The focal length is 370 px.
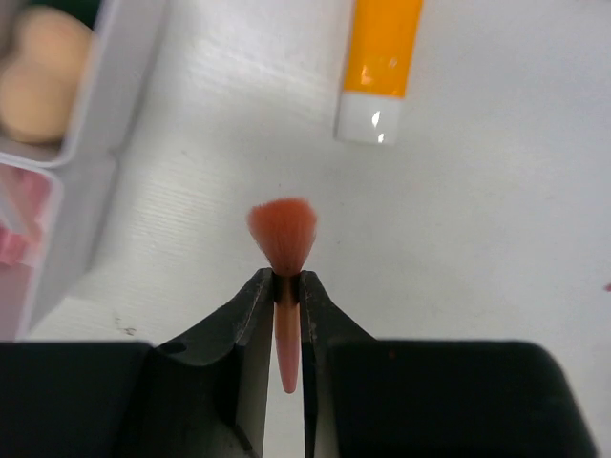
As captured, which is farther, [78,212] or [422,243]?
[422,243]

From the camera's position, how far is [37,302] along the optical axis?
0.556 feet

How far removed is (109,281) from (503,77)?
268 millimetres

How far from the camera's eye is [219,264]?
0.238 m

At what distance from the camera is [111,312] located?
0.800 ft

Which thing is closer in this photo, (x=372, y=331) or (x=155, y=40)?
(x=155, y=40)

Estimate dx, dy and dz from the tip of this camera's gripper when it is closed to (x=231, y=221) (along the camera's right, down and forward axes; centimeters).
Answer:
(-3.7, -2.5, 8.0)

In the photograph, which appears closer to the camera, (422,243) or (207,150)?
(207,150)

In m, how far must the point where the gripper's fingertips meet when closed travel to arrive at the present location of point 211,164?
0.100

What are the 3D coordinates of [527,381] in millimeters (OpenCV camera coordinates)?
(19, 13, 32)

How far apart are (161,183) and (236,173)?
0.144ft

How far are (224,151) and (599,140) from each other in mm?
231

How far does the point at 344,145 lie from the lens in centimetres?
21.9

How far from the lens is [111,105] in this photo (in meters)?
0.166

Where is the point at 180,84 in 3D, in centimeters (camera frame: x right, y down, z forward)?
(-6.5, -8.1, 20.0)

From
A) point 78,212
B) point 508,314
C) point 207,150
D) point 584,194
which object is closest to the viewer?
point 78,212

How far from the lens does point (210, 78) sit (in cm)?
20.0

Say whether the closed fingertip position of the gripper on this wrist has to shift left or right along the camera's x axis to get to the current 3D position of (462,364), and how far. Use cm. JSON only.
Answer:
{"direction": "right", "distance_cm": 2.0}

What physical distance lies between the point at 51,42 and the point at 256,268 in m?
0.154

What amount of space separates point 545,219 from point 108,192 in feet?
0.907

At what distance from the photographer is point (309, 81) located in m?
0.205

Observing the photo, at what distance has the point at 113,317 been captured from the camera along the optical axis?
0.804 feet

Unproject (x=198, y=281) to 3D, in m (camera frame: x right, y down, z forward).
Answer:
(-0.067, 0.031, 0.241)

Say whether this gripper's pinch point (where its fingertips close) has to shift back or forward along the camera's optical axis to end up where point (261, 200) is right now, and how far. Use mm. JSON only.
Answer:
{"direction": "forward", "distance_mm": 76}

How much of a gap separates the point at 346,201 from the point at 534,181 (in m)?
0.122

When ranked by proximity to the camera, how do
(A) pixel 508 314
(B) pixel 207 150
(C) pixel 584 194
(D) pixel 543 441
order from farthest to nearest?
(A) pixel 508 314, (C) pixel 584 194, (B) pixel 207 150, (D) pixel 543 441

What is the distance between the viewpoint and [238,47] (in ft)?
0.643
